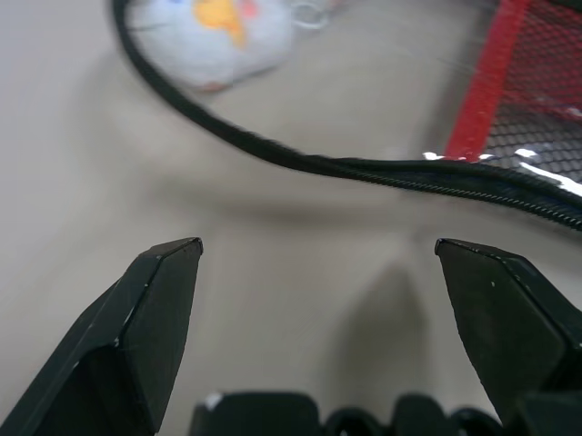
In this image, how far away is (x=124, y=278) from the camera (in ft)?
0.23

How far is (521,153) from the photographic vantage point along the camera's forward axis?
0.14m

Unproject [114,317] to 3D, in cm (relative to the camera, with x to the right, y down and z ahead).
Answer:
(-3.0, 1.7, 6.2)

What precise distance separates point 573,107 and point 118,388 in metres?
0.18

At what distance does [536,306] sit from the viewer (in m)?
0.06

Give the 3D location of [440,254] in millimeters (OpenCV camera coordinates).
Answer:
(43, 10, 102)

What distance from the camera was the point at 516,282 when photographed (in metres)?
0.07

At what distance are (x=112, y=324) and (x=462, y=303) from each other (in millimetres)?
78

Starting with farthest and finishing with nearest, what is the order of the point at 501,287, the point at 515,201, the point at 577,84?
the point at 577,84
the point at 515,201
the point at 501,287

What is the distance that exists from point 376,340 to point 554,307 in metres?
0.05

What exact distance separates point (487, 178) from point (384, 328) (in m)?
0.06

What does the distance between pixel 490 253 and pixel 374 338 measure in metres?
0.04

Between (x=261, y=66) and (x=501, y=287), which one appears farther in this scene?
(x=261, y=66)

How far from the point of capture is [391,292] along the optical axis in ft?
0.38

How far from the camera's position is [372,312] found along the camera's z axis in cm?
11.2

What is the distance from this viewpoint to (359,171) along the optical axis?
0.11 m

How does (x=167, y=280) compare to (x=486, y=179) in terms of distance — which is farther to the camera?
(x=486, y=179)

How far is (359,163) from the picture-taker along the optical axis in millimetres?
110

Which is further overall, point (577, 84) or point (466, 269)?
point (577, 84)

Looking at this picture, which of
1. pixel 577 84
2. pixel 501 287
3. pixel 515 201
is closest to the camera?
pixel 501 287

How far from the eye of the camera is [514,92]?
0.495 feet

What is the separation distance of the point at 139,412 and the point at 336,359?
59 millimetres

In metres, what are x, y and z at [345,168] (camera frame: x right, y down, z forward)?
(0.017, -0.016, 0.109)
